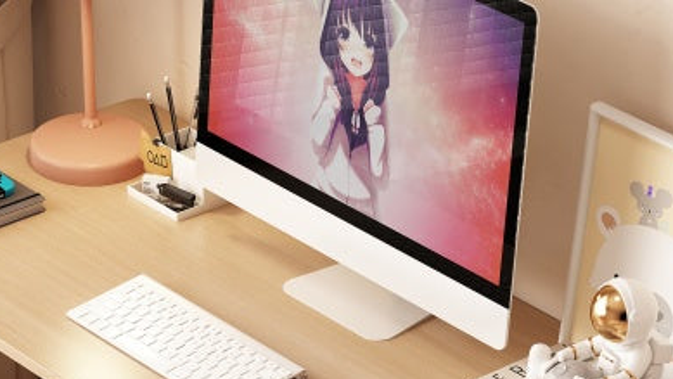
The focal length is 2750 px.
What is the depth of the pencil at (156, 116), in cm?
404.6
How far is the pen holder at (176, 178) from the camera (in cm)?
396.1
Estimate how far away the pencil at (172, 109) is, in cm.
402.4
